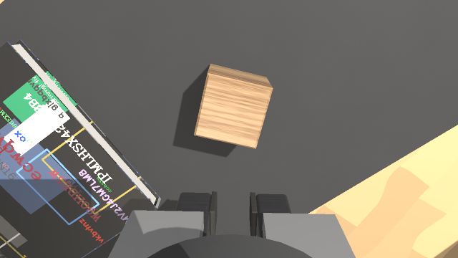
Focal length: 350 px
[request] In the picture from the camera on the wrist, what's the up/down difference between the spot at pixel x=410, y=51 and the gripper's direction line?
[reply] up 1.8 inches
[request] Quick one: in the hand's frame, is the block at x=233, y=106 up or down from the tool line, and how far?
[reply] up 0.9 inches
[request] Checking alignment with the spot at pixel x=219, y=167: does the arm go left or right?
[reply] left
[request] sideways move needed to align with the spot at pixel x=410, y=51?
[reply] right 4.1 inches
[request] in gripper frame, up/down to the spot at pixel x=51, y=31?
[reply] up 2.3 inches
[request] How much approach distance remains between the fingertips and the block at x=233, y=106?
[reply] about 2.4 inches
[request] Could you tell me how far to the left or right the spot at pixel x=51, y=31 is from the fingers?
[reply] left 4.2 inches
